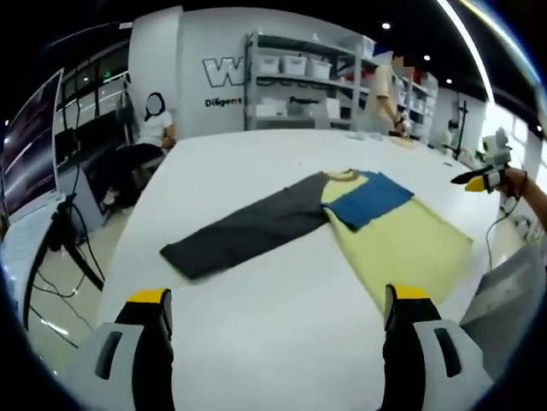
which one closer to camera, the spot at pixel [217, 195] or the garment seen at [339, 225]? garment seen at [339, 225]
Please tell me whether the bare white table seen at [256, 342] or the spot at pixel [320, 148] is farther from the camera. spot at pixel [320, 148]
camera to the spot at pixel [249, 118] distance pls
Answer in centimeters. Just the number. 229.1
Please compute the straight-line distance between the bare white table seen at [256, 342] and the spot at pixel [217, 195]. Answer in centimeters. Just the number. 32.0
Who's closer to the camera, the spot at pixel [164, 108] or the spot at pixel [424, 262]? spot at pixel [424, 262]
